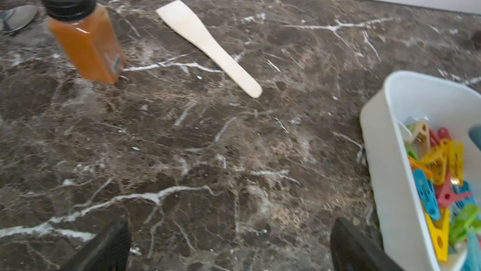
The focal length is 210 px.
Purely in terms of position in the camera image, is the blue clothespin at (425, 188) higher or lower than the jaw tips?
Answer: higher
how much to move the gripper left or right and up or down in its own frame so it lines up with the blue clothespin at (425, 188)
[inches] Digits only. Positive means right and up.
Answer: (8.9, -3.8)
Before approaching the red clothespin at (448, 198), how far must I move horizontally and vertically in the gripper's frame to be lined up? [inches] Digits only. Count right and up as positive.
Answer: (10.2, -4.4)
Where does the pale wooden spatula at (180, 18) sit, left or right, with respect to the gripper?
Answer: left
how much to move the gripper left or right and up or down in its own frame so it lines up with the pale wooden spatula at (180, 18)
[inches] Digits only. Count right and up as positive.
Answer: (-3.1, 2.2)
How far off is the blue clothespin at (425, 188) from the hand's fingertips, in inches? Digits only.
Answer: 10.7
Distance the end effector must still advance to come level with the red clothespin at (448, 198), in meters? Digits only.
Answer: 0.115
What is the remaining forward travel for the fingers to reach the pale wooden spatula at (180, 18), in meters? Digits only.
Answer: 0.305
